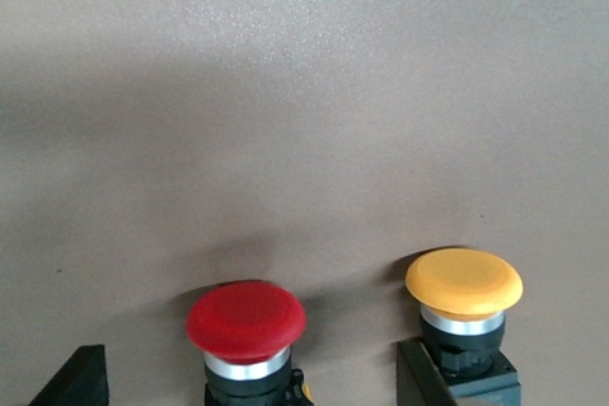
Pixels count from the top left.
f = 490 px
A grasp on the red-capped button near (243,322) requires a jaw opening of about 38 mm.
